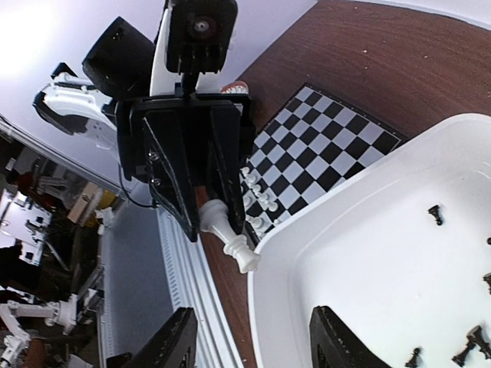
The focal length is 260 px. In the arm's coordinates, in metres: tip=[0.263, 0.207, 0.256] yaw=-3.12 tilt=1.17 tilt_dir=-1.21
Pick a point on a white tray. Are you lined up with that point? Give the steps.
White tray: at (365, 253)
Going straight down, the gripper lands at: (382, 326)
Error right in the image ≈ -0.004 m
Error up in the image ≈ 0.096 m
Image right, in the arm's axes = (cos(yaw), sin(yaw)) = (cos(-3.12), sin(-3.12)) = (-1.000, -0.022)
Image up, in the arm's axes = (-sin(yaw), cos(yaw)) = (0.022, -1.000)
Move = error right × image right + error up × image up = -0.004 × (-1.000, -0.022) + 0.096 × (0.022, -1.000) = (0.006, -0.096) m
New position = tip + move = (0.263, 0.207) + (0.006, -0.096) = (0.269, 0.111) m
Length of the move = √(0.006² + (-0.096)²) = 0.096 m
Lined up (within 0.02 m)? 0.096 ≥ 0.02, so no
